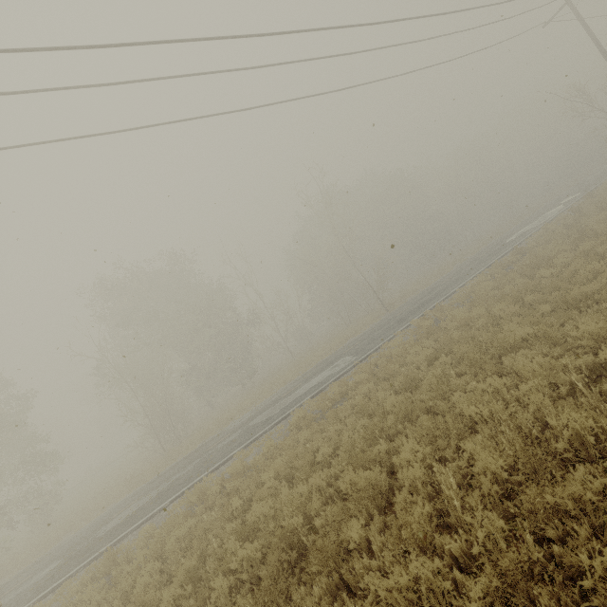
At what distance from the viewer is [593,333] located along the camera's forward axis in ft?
19.4

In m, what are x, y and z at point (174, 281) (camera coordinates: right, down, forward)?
(-13.28, -2.29, 31.14)

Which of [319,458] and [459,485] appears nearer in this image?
[459,485]

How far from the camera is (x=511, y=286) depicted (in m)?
12.5

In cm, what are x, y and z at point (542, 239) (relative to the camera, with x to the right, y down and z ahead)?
(1375, -369, 1750)

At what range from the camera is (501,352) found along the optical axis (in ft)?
26.5

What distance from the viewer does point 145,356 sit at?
30812 mm

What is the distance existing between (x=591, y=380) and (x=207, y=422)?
2688 cm

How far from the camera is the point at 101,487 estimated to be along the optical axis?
25.8 metres

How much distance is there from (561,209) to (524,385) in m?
27.1

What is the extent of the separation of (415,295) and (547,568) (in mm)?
24886

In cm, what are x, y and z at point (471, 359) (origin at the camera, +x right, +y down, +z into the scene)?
(455, 153, 820)

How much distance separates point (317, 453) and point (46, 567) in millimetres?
14598

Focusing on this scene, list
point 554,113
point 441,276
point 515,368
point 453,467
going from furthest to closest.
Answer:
point 554,113
point 441,276
point 515,368
point 453,467

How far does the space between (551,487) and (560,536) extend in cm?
54

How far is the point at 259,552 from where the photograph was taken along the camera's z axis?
18.7 feet

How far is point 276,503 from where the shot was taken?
7.62 m

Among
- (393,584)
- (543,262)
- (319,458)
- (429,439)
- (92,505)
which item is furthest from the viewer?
(92,505)

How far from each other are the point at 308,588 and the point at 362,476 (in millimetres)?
2014

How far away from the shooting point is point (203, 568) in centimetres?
666

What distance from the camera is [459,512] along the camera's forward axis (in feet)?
14.3

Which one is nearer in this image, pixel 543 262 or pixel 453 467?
pixel 453 467

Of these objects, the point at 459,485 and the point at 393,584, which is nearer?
the point at 393,584
